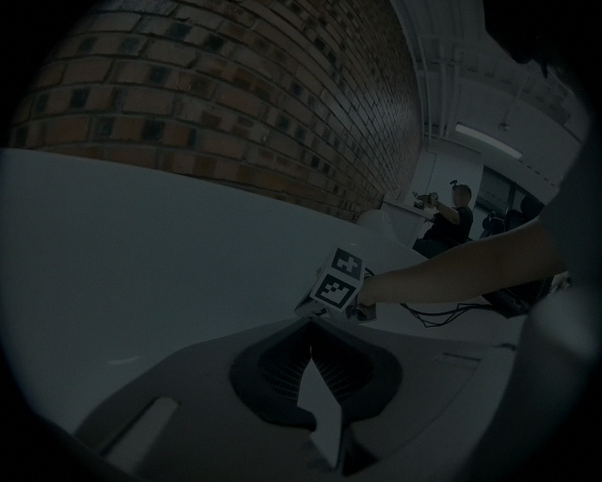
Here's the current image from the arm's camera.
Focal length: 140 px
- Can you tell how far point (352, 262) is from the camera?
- 226 mm.
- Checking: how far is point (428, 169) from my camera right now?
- 2164 mm.
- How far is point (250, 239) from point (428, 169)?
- 3565 mm.
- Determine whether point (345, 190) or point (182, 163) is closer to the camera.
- Point (182, 163).
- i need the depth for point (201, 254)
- 282 mm.
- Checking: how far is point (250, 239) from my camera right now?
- 365 mm.
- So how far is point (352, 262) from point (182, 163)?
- 395 mm.
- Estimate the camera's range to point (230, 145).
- 281 mm.
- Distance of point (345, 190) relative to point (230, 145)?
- 605 mm.
